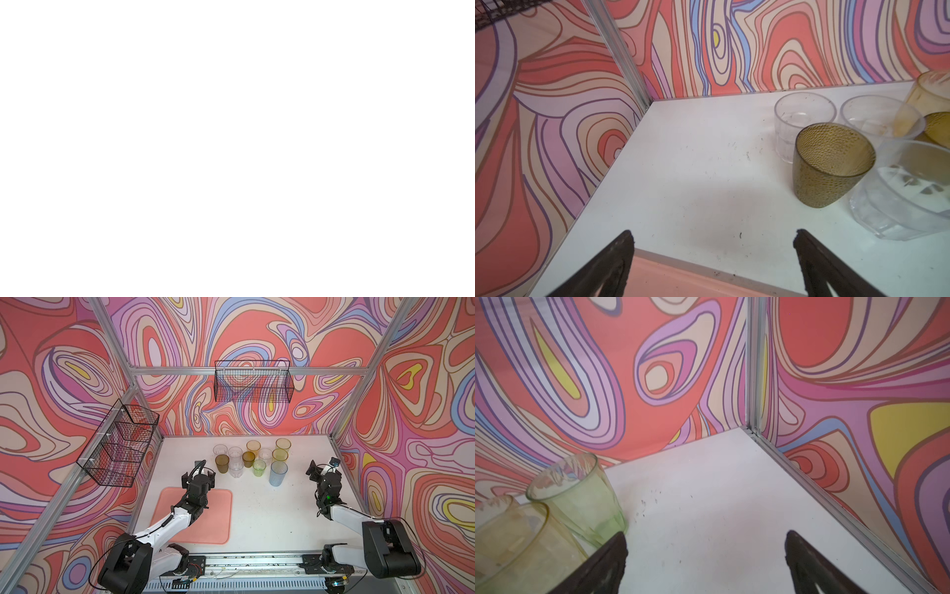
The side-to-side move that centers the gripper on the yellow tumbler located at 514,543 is 8.1 in left.
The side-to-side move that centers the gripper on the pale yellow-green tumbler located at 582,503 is 5.8 in left.
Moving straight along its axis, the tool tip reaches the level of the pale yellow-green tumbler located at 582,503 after 3.8 in.
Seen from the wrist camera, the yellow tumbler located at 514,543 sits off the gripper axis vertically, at 3.3 in down.
